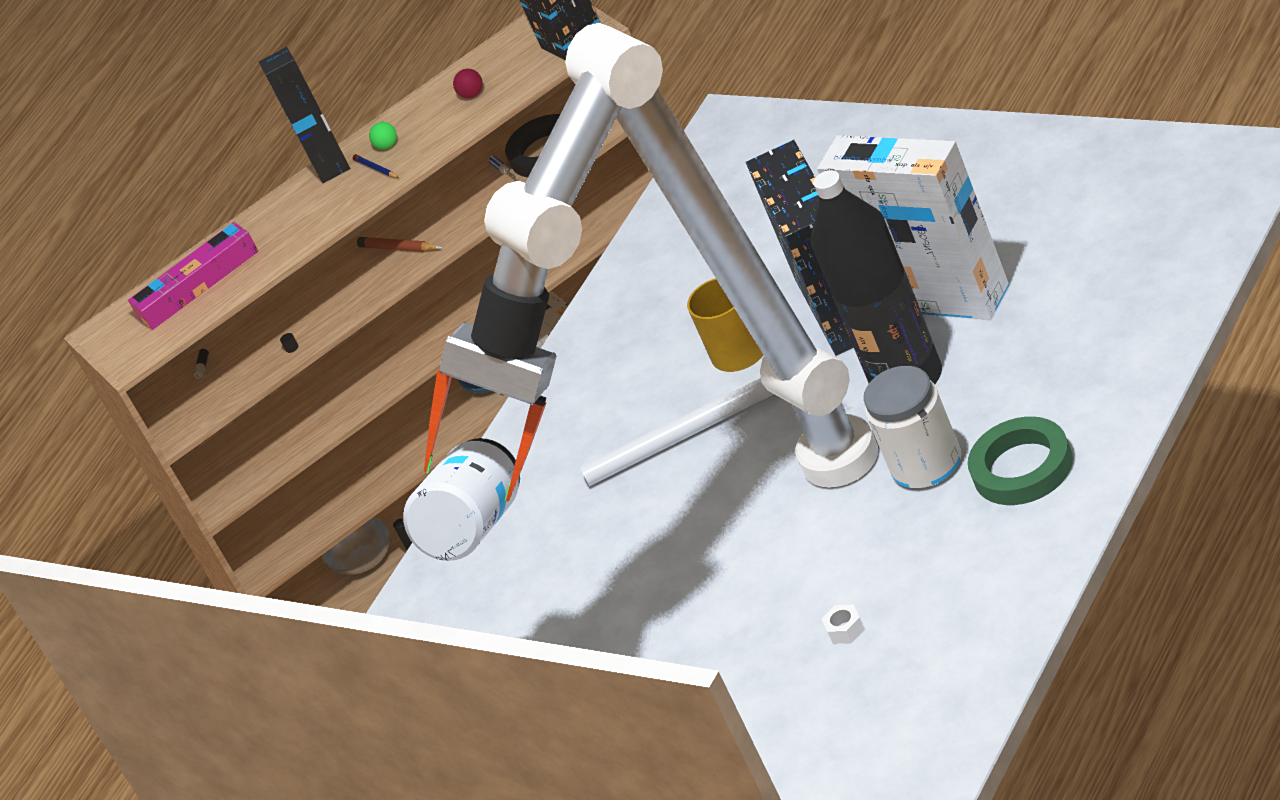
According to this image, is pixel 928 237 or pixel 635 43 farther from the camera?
pixel 928 237

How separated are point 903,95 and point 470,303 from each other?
1.097 meters

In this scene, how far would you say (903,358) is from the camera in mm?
4232

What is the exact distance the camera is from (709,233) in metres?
3.950

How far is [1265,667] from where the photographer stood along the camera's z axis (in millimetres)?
4993

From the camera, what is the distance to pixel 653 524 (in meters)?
4.269

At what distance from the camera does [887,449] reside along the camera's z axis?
412.6cm

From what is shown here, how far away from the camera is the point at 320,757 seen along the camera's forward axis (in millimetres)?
3766

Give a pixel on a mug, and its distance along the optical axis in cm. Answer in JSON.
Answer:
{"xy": [722, 329], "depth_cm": 437.1}

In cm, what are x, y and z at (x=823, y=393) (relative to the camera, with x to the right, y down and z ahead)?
(20.6, -0.7, 412.4)

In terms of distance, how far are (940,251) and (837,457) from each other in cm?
28.2

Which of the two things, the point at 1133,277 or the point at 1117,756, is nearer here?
the point at 1133,277

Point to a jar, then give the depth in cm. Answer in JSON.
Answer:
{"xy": [460, 499], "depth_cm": 381.9}

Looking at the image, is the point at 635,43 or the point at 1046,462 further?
the point at 1046,462

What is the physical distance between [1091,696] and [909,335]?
1.021m

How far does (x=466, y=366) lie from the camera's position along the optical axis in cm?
381.8

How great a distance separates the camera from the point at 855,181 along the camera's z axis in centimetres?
425.1

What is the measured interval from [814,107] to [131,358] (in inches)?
41.32

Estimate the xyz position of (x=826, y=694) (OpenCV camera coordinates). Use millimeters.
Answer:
(202, 319, 3976)
